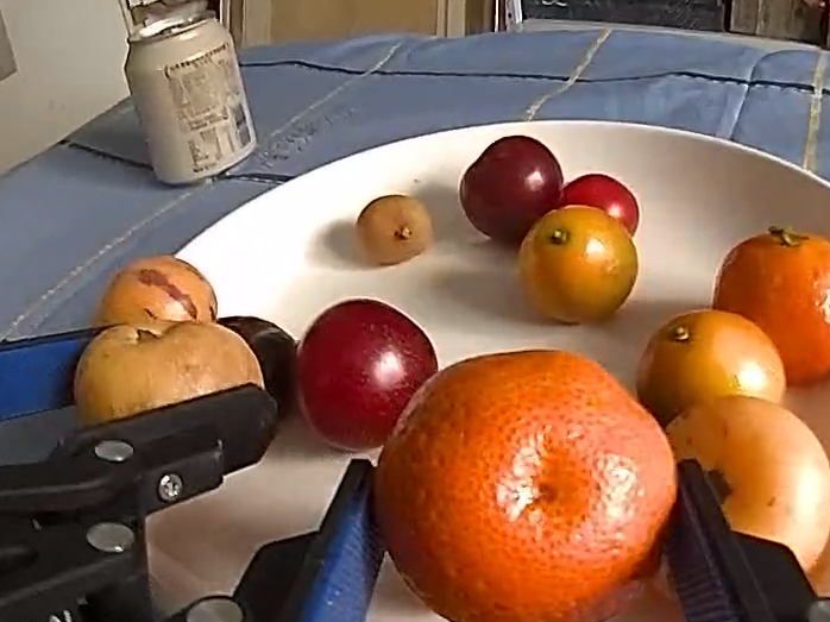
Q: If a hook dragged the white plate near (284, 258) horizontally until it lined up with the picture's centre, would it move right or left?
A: Right
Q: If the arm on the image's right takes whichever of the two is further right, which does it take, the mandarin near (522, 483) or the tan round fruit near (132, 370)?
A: The mandarin
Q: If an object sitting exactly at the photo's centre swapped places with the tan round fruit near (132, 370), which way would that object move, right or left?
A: Left
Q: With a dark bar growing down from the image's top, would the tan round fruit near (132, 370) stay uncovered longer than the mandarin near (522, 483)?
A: No
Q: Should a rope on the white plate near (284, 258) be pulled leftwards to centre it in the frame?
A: No
